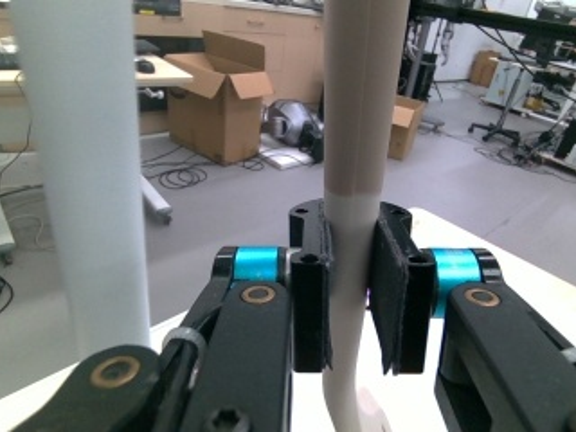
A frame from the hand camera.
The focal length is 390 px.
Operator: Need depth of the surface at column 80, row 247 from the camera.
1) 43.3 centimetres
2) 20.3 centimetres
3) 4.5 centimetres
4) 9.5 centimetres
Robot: 4
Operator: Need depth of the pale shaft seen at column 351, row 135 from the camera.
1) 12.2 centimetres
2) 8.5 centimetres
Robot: 2
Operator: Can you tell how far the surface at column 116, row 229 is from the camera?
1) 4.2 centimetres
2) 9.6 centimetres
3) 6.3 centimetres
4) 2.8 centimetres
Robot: 2
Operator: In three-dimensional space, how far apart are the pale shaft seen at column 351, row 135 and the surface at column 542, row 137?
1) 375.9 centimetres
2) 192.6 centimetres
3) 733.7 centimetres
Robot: 1
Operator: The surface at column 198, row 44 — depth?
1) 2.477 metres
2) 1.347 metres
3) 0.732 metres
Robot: 1
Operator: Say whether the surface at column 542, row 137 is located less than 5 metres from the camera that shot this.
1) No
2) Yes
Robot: 2
